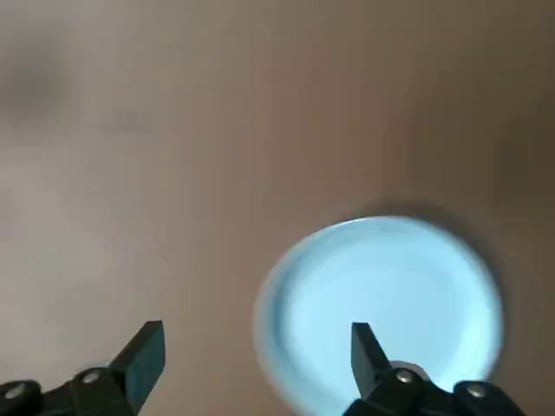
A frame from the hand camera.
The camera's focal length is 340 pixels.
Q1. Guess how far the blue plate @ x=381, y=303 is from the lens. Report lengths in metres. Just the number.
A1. 0.285

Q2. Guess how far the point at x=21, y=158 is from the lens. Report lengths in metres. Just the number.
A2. 0.302

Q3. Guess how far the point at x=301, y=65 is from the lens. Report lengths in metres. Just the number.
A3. 0.268

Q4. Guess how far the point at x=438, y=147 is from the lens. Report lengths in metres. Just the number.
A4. 0.266

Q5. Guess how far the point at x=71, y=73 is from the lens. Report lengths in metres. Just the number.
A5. 0.287

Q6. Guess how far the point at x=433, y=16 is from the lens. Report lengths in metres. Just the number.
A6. 0.254

